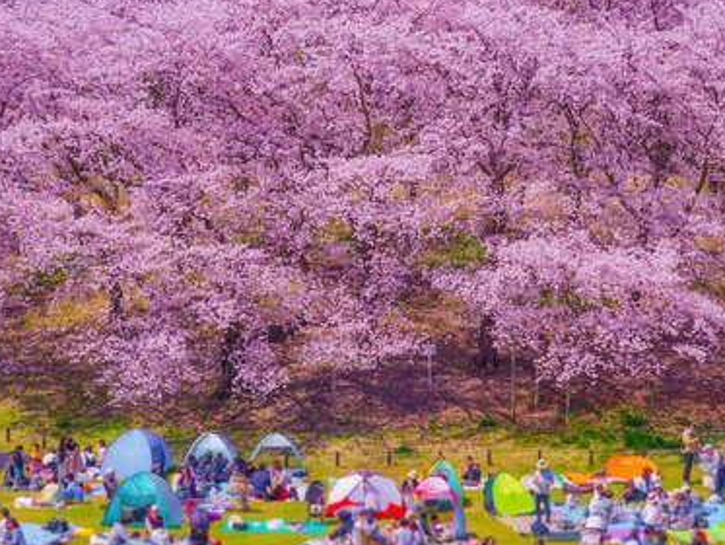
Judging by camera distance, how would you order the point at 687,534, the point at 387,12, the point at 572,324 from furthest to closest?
the point at 387,12, the point at 572,324, the point at 687,534

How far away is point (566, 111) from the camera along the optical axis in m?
45.5

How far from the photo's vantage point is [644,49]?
45.4 m

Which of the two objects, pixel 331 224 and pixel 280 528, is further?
pixel 331 224

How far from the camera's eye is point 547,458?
3856 cm

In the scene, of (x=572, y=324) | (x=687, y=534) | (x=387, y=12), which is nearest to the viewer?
(x=687, y=534)

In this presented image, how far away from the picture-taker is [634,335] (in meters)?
41.0

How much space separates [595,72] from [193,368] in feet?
55.0

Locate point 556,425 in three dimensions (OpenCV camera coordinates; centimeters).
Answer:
(617, 484, 4149)

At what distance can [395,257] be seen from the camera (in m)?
43.8

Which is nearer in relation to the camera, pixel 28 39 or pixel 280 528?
pixel 280 528

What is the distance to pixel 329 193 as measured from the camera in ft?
144

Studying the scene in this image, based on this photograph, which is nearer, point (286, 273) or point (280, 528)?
point (280, 528)

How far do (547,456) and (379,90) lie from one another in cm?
1513

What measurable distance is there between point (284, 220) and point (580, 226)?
32.6 ft

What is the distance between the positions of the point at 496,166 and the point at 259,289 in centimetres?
913

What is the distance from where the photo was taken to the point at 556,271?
40.7 meters

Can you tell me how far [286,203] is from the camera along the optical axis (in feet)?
146

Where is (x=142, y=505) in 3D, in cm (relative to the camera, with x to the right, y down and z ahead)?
(-525, 555, 3147)

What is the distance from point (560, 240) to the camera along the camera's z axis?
1652 inches

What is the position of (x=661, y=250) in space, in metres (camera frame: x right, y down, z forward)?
(9.53, -0.71, 41.64)

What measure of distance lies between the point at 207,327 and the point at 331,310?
6406 millimetres

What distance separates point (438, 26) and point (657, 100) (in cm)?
861
